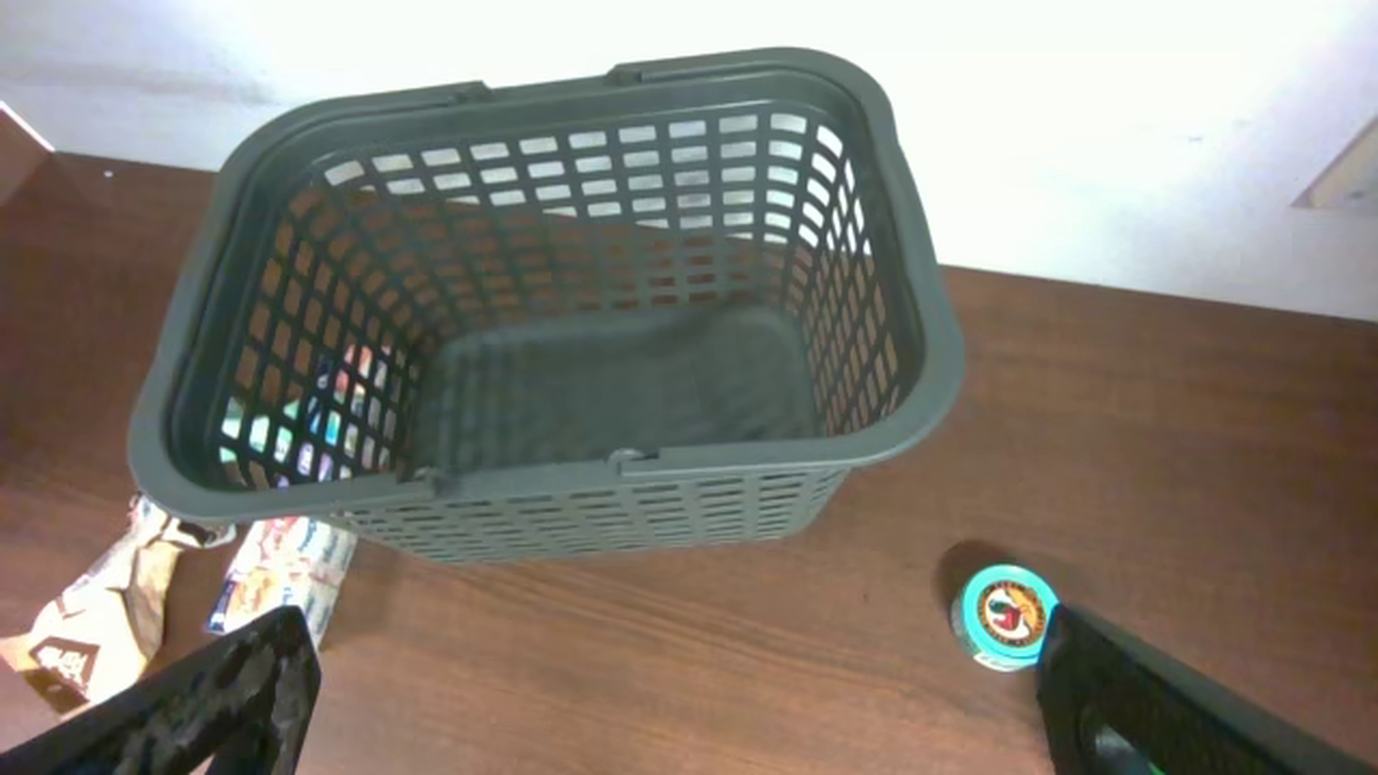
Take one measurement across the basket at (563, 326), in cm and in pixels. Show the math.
Physical span ≈ 43.2 cm
Edge pixels: (157, 359), (938, 275)
Apparent span = √((938 − 157)² + (359 − 275)²) = 786 px
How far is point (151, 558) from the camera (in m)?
0.595
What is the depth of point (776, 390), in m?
0.629
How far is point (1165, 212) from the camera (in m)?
0.595
